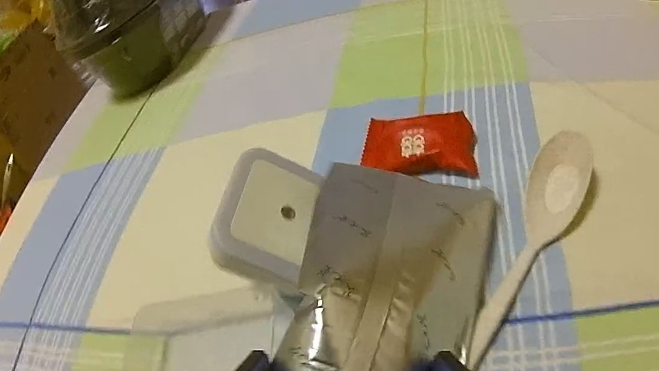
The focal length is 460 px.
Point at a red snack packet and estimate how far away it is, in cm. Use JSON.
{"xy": [420, 144], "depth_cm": 25.2}
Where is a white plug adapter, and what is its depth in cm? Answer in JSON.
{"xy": [261, 221], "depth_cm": 21.0}
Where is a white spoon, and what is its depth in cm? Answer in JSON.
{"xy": [553, 203], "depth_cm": 22.1}
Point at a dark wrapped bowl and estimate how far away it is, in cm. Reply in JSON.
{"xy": [128, 10], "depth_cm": 36.2}
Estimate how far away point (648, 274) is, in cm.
18.7
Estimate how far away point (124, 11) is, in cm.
36.0
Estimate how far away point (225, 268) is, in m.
0.212
